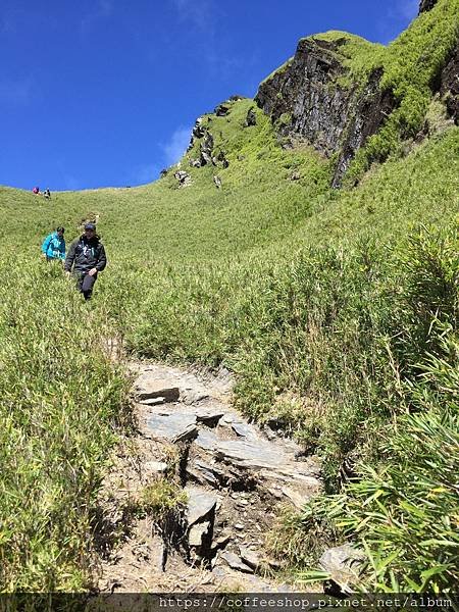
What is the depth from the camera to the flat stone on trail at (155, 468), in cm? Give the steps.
Opposite edges: (144, 465), (166, 469)
Actual span across the view: about 26.4 cm
Apparent span = sqrt((166 - 144)^2 + (469 - 465)^2) = 22 px
Focal length: about 430 px
Distance = focal length * actual span / apparent span = 430 * 26.4 / 22 = 516.0 cm
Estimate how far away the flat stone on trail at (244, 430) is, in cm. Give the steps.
Opposite edges: (231, 425), (257, 435)
Actual span across the view: about 40.3 cm
Apparent span = sqrt((257 - 231)^2 + (435 - 425)^2) = 28 px
Distance = focal length * actual span / apparent span = 430 * 40.3 / 28 = 618.9 cm
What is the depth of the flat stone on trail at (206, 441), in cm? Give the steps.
Opposite edges: (195, 438), (216, 447)
Actual span across the view: about 30.5 cm
Apparent span = sqrt((216 - 195)^2 + (447 - 438)^2) = 23 px
Distance = focal length * actual span / apparent span = 430 * 30.5 / 23 = 570.2 cm
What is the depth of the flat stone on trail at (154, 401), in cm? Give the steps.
Opposite edges: (139, 403), (165, 399)
Actual span across the view: about 38.9 cm
Apparent span = sqrt((165 - 139)^2 + (403 - 399)^2) = 26 px
Distance = focal length * actual span / apparent span = 430 * 38.9 / 26 = 643.3 cm
